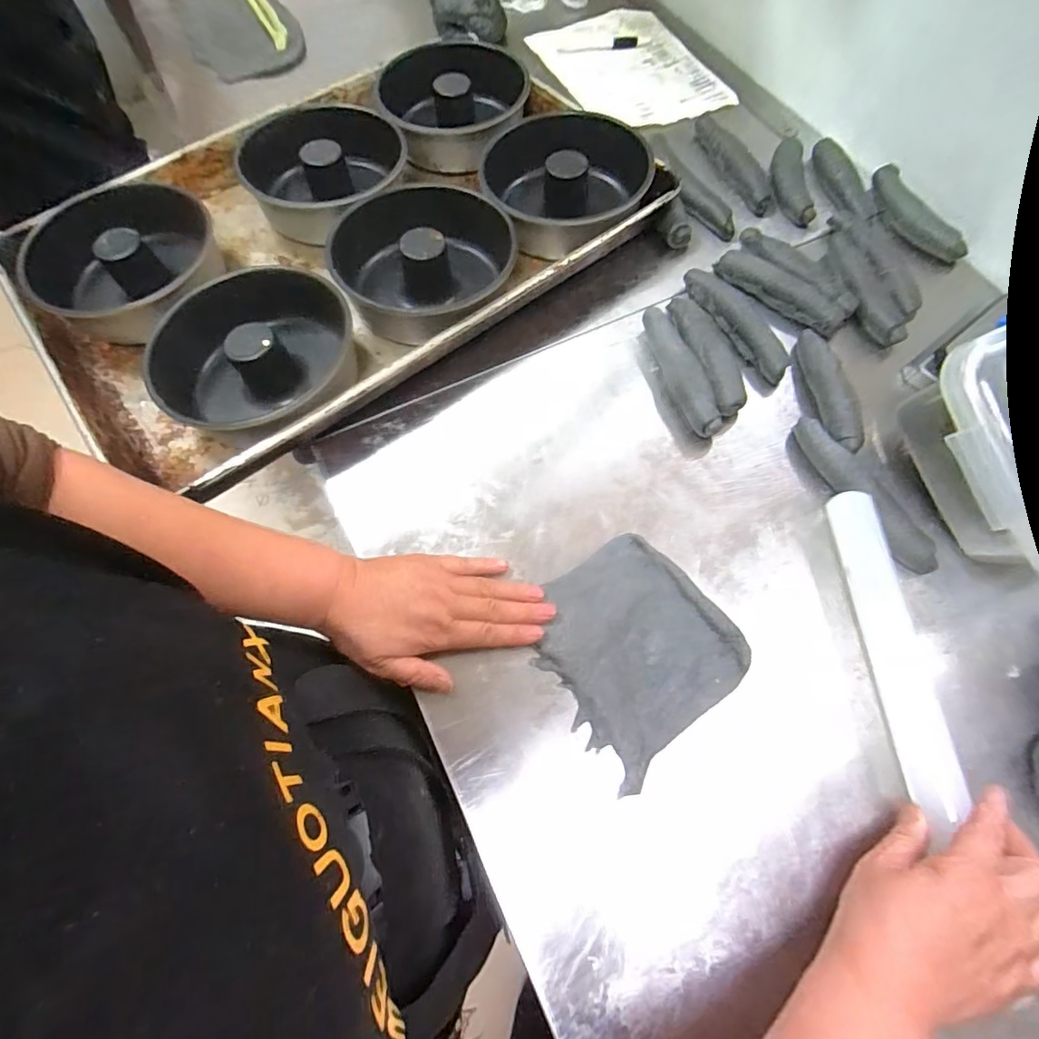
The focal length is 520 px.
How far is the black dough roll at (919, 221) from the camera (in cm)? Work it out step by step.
Edge pixels: (871, 176), (956, 262)
Physical span ≈ 13.2 cm
Span in the image = √((956 − 871)² + (262 − 176)²) = 121 px
Distance = focal length × physical span ÷ span in the image = 520 × 13.2 ÷ 121 = 56.7 cm
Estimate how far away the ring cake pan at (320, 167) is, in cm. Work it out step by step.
Edge pixels: (271, 228), (390, 123)
Physical span ≈ 17.4 cm
Span in the image = √((390 − 271)² + (228 − 123)²) = 159 px
Distance = focal length × physical span ÷ span in the image = 520 × 17.4 ÷ 159 = 56.9 cm
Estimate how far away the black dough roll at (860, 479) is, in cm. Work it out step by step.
Edge pixels: (798, 419), (937, 566)
Physical span ≈ 16.6 cm
Span in the image = √((937 − 798)² + (566 − 419)²) = 202 px
Distance = focal length × physical span ÷ span in the image = 520 × 16.6 ÷ 202 = 42.7 cm
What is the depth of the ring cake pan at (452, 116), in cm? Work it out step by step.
Edge pixels: (375, 94), (529, 94)
Physical span ≈ 18.2 cm
Span in the image = 529 − 375 = 154 px
Distance = focal length × physical span ÷ span in the image = 520 × 18.2 ÷ 154 = 61.5 cm
